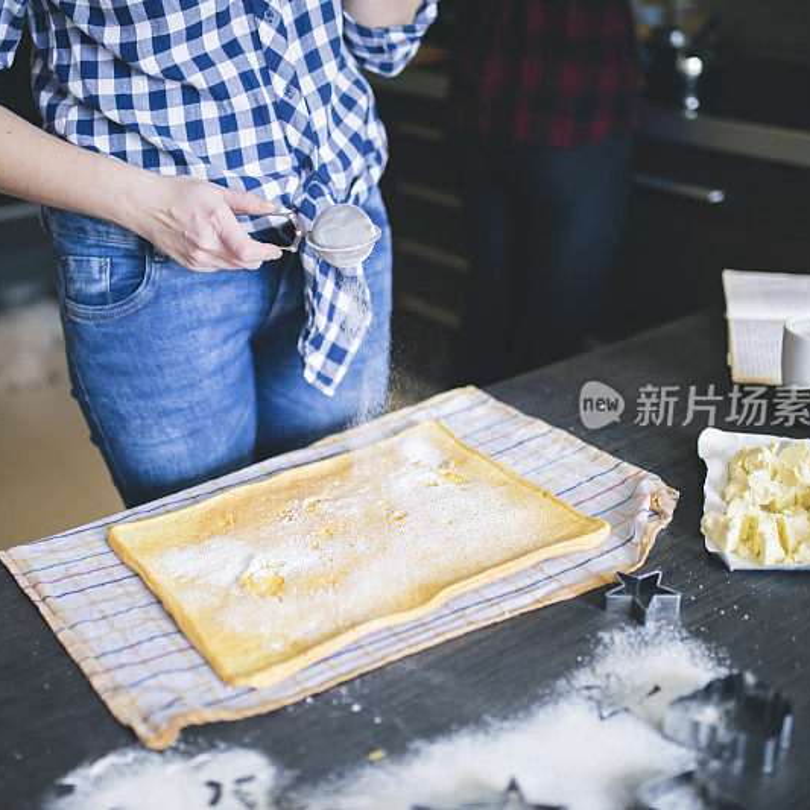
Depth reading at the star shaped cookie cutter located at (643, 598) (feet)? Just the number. 4.2
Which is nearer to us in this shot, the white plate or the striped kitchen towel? striped kitchen towel
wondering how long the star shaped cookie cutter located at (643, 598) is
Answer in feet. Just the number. 0.2
